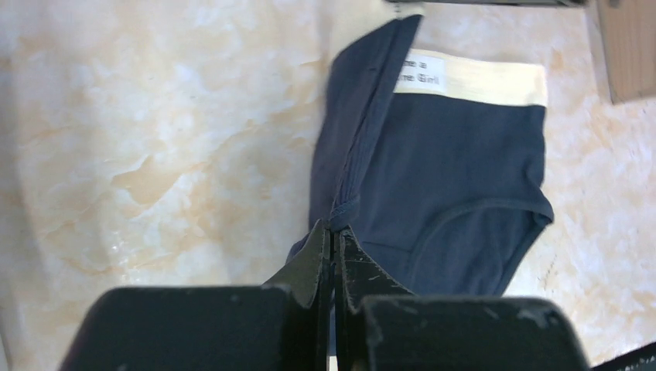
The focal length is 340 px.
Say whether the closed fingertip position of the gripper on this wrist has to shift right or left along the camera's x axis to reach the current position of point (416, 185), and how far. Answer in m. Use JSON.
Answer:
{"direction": "right", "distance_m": 0.065}

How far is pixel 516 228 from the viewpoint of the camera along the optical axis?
0.918 feet

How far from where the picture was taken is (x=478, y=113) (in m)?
0.274

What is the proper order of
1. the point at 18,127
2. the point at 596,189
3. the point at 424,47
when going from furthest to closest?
the point at 596,189
the point at 424,47
the point at 18,127

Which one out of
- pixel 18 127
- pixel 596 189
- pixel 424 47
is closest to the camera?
pixel 18 127

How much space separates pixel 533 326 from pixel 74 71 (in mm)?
277

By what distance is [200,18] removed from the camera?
0.761 ft

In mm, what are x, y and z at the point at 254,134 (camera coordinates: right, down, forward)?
(-57, -37, 239)

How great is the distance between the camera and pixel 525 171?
27.8 centimetres

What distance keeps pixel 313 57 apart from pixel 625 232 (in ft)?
1.069

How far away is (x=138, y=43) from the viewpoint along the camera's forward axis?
223 millimetres

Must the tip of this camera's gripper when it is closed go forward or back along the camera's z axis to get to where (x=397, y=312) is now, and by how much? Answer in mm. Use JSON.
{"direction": "back", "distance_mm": 117}

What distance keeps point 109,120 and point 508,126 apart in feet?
0.989

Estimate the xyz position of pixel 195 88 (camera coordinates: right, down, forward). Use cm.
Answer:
(-9.6, -6.7, 23.1)

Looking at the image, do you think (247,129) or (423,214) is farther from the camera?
(423,214)

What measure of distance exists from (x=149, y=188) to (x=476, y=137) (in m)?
0.250

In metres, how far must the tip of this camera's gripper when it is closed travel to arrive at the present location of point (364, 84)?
0.090

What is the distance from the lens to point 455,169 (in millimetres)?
268

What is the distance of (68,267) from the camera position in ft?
0.698

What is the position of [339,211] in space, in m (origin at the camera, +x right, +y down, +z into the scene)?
(0.003, 0.012, 0.149)

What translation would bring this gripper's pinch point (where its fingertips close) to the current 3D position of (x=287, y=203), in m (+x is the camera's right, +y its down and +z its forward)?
(-0.033, -0.006, 0.094)

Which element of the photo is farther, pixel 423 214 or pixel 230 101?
pixel 423 214

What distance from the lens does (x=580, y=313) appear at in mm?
297

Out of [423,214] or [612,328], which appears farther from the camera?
[612,328]

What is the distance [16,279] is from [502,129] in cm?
36.2

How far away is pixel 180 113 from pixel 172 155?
3.0cm

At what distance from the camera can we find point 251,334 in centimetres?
3.1
